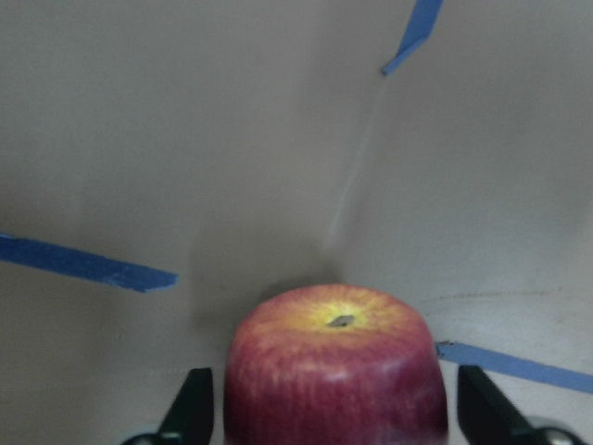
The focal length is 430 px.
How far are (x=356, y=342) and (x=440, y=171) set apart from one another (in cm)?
8.7

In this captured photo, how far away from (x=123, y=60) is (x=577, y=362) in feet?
0.805

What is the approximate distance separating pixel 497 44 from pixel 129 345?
0.603 ft

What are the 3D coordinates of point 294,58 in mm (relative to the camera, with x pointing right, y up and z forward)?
(-2, 59, 152)

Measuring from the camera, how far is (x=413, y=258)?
0.182 m

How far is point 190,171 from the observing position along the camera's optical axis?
0.154 m

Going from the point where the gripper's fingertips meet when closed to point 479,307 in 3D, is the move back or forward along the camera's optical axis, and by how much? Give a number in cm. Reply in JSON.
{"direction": "forward", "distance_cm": 3.5}

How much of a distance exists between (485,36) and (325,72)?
0.215 feet

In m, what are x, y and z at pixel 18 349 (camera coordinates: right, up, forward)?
(-0.102, -0.046, 0.156)

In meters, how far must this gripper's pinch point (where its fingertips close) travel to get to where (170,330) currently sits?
0.064

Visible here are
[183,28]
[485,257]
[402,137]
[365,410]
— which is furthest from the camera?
[485,257]

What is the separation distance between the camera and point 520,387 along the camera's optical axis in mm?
212

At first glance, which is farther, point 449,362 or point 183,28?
point 449,362

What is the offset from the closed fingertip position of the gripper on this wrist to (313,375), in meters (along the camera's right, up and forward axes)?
(-0.009, 0.017, -0.047)

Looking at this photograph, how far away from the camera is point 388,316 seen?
0.138 m

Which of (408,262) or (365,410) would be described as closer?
(365,410)

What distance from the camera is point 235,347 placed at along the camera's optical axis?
0.439ft

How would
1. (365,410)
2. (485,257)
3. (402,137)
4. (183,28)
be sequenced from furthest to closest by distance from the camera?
(485,257) > (402,137) > (183,28) > (365,410)

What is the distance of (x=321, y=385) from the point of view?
11.2 centimetres

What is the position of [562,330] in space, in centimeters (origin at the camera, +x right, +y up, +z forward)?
(12.9, -5.2, 20.9)

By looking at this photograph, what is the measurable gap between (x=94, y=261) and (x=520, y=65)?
0.180 meters

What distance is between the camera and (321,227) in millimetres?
170

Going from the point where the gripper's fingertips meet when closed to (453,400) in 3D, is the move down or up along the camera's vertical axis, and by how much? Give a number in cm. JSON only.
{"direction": "down", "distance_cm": 2.6}

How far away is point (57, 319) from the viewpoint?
156 mm

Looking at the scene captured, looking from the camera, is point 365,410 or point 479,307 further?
point 479,307

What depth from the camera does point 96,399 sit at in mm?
166

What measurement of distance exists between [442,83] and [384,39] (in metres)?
0.029
